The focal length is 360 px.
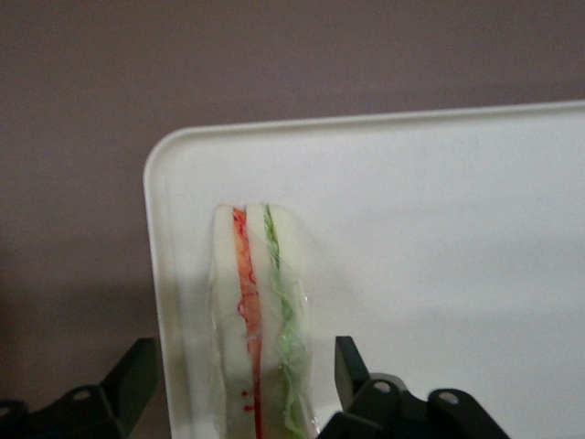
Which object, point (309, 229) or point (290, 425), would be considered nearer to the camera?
point (290, 425)

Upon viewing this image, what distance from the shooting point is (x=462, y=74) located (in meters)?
0.251

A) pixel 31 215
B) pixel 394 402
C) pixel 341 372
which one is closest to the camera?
pixel 394 402

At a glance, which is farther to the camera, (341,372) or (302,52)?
(302,52)

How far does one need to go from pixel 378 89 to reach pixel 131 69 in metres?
0.169

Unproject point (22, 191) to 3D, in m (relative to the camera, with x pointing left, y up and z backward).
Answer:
(0.181, 0.022, -0.235)

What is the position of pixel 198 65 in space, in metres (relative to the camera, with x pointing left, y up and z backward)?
(0.065, 0.108, -0.239)

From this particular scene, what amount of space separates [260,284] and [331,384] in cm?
9.7

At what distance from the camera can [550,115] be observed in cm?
25.5

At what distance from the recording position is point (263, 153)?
24.1cm

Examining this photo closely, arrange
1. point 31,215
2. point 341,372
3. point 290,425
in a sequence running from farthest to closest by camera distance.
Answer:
point 31,215
point 290,425
point 341,372

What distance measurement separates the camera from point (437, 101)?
0.251 meters

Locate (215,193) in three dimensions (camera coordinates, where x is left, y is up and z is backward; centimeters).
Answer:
(5.4, 2.1, -23.9)

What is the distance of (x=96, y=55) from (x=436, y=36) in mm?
234

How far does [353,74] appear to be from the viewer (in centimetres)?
24.6

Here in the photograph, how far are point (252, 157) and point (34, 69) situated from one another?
6.05 inches

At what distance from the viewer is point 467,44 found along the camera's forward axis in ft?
0.822

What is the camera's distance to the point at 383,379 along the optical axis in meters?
0.109

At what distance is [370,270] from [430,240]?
48 millimetres

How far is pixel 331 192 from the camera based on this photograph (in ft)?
0.804

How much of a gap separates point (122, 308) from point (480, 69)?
30.2 cm

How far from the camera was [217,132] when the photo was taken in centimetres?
23.8

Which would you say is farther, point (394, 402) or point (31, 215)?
point (31, 215)
